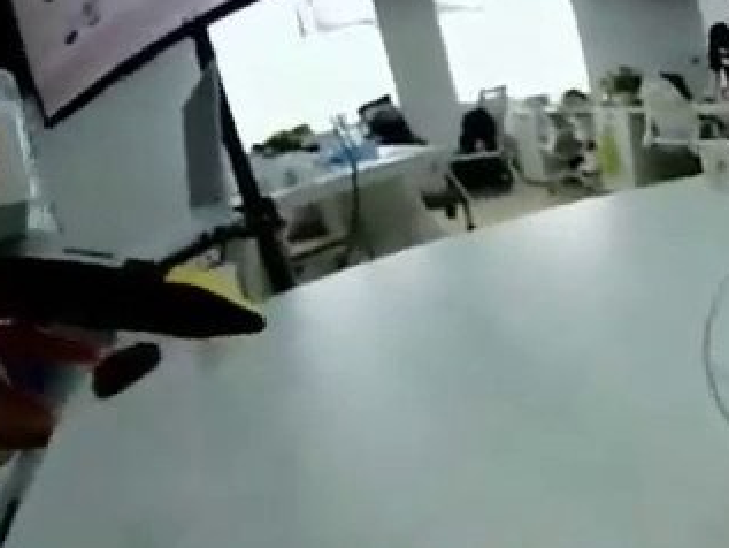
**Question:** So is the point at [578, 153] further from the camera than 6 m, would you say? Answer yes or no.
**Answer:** No

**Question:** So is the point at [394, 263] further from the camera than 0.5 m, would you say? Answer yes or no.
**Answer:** Yes

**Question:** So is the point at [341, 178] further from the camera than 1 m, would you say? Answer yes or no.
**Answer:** Yes

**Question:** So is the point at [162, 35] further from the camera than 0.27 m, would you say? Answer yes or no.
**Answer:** Yes

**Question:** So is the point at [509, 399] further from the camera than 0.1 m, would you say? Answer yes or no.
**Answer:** Yes

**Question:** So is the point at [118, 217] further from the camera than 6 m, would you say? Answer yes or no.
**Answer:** No

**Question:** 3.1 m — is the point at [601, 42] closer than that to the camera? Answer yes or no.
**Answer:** No

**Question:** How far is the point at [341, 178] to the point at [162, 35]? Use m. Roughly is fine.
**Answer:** About 1.5 m

